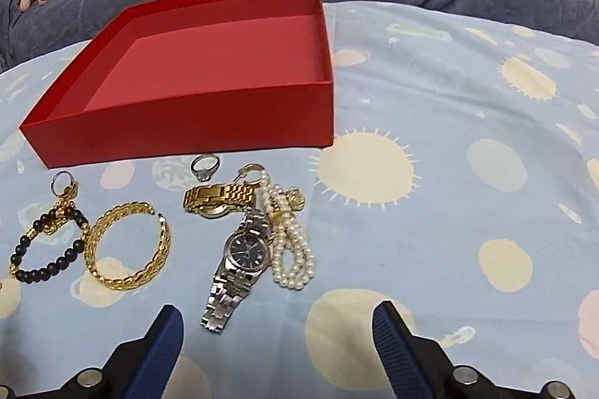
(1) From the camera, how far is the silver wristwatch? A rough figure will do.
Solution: Its depth is about 18 cm.
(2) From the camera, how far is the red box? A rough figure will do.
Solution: Its depth is about 30 cm.
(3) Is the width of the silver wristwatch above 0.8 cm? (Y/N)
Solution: Y.
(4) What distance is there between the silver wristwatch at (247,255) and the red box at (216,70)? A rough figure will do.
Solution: They're about 21 cm apart.
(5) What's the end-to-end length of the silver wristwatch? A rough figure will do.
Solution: Roughly 6 cm.
